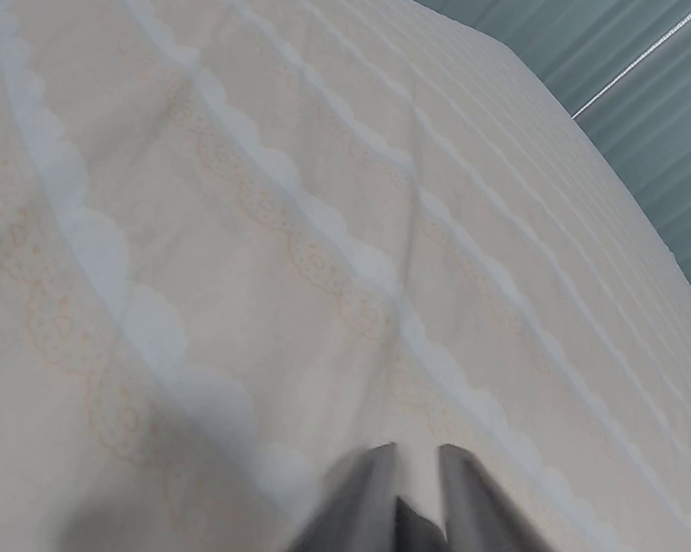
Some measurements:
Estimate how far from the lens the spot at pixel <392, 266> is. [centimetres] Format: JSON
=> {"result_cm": 15.4}
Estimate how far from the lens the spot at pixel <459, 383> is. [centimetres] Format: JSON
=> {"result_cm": 13.9}
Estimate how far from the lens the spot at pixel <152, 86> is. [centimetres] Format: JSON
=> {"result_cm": 13.7}
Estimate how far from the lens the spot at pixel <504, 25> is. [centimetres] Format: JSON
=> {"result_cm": 116.1}
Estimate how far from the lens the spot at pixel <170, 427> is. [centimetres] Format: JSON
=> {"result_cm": 8.5}
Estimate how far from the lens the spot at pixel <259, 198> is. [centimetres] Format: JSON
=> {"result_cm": 13.7}
